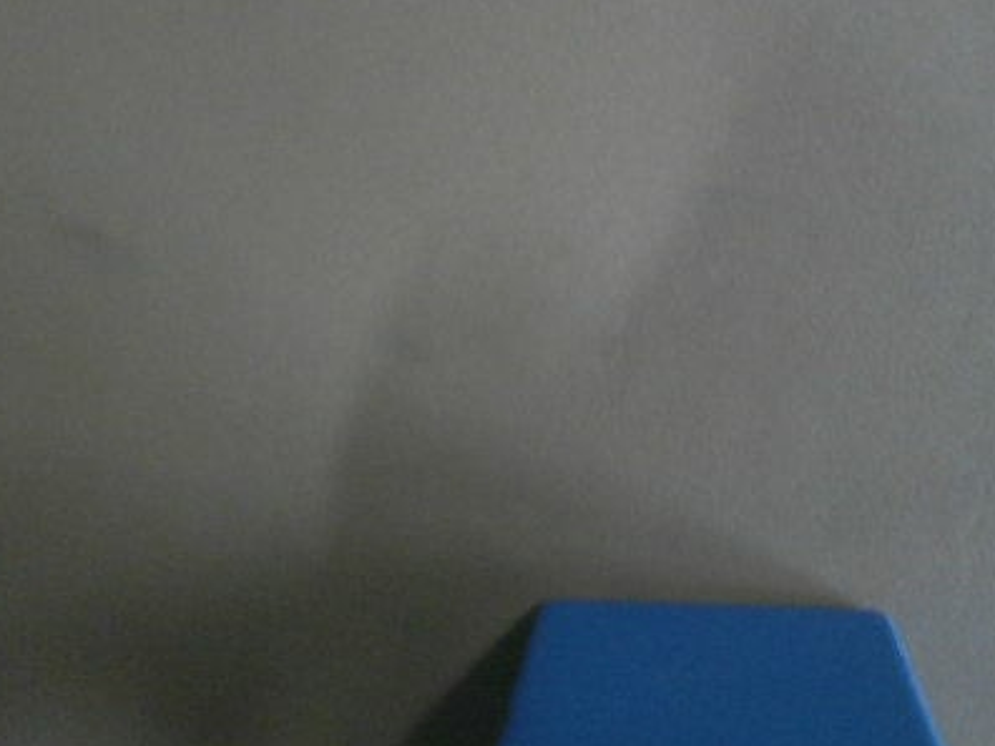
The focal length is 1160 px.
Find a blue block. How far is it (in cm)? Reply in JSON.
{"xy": [664, 722], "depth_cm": 13.4}
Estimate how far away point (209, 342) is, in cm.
16.8
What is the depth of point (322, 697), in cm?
17.2
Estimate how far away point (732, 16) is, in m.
0.162
